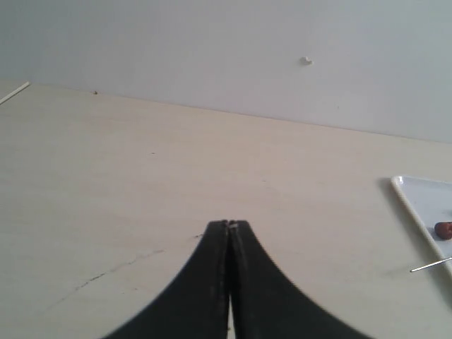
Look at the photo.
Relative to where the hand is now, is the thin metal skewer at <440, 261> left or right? right
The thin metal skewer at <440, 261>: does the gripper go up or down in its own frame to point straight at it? down
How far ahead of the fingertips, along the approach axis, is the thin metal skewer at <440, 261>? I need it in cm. 23.1
